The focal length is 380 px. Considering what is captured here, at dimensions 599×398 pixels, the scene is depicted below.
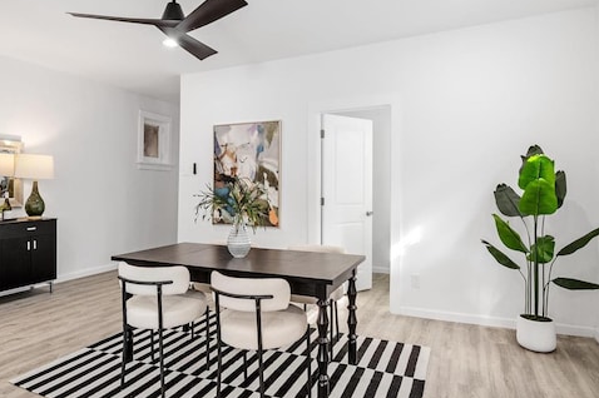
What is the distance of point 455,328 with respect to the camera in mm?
3648

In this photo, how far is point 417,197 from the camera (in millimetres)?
3953

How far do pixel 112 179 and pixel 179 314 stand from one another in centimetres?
417

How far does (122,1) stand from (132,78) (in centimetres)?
245

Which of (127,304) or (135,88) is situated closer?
(127,304)

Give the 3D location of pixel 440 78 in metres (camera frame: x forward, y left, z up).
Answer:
(3.86, -1.38, 1.19)

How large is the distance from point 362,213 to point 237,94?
223 cm

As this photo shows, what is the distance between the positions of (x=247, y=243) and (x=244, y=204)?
31 cm

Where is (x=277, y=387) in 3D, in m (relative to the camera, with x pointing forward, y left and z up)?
(2.49, 0.15, -1.22)

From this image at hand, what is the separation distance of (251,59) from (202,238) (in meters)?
2.37

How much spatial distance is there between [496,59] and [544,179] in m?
1.36

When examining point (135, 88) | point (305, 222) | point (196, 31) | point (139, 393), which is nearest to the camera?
point (139, 393)

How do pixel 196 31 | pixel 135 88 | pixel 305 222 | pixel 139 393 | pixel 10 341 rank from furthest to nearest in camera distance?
1. pixel 135 88
2. pixel 305 222
3. pixel 196 31
4. pixel 10 341
5. pixel 139 393

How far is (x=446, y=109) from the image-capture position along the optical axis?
12.6 feet

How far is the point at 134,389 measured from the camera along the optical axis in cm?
241

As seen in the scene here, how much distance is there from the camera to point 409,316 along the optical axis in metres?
3.98

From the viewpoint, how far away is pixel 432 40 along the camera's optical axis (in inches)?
153

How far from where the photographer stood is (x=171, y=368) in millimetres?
2706

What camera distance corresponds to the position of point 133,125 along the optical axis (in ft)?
20.5

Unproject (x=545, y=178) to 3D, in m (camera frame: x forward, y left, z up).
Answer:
(2.96, -1.82, 0.15)

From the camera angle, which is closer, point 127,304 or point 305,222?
point 127,304

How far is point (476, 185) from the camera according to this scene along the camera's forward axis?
147 inches

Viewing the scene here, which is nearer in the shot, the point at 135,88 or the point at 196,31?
the point at 196,31
